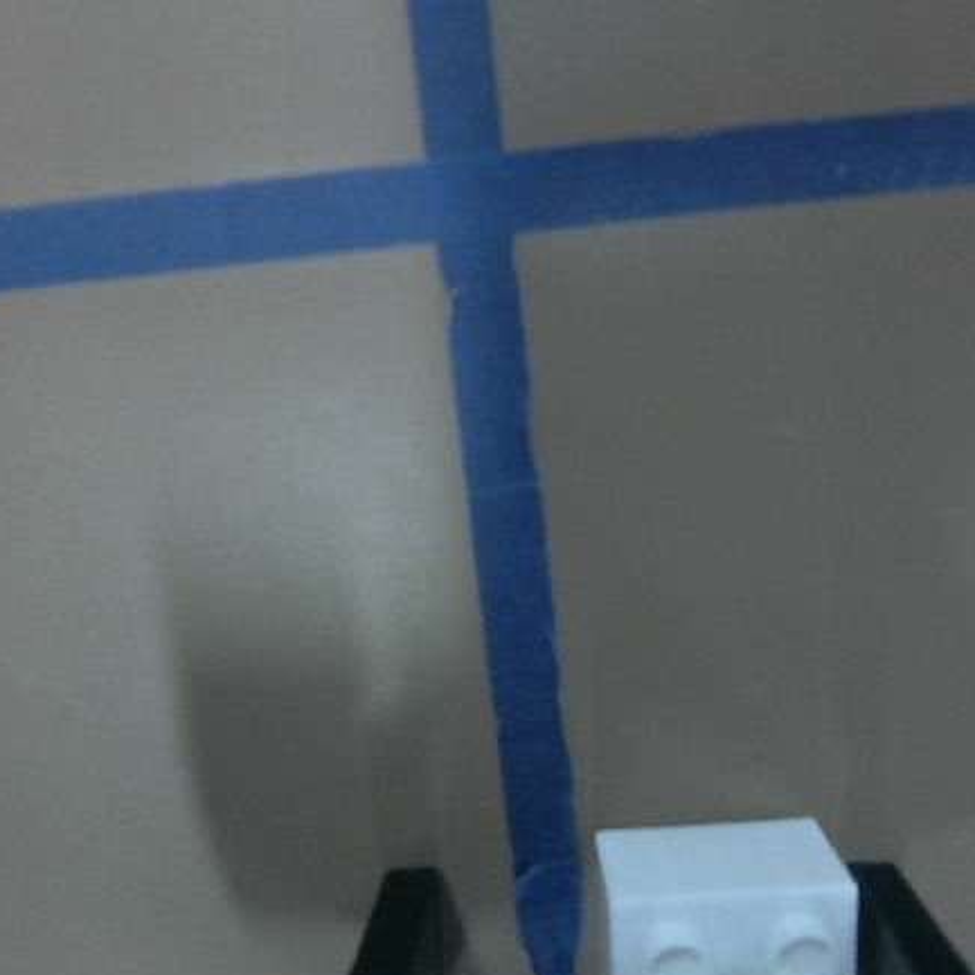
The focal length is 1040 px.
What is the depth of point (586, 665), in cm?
14.8
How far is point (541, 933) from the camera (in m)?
0.16
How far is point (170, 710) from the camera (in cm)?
14.7
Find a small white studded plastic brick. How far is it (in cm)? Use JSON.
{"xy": [728, 917], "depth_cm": 13.8}
